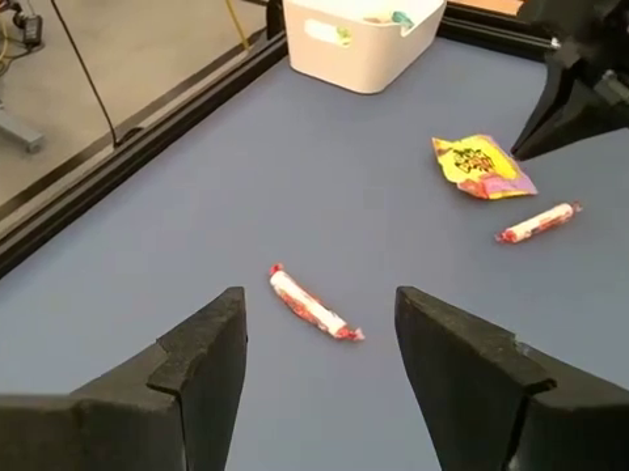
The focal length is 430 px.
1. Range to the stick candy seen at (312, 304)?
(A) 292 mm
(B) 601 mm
A
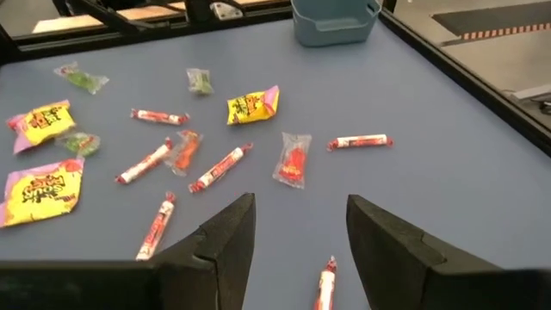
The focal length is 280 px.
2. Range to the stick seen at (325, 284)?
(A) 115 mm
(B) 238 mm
B
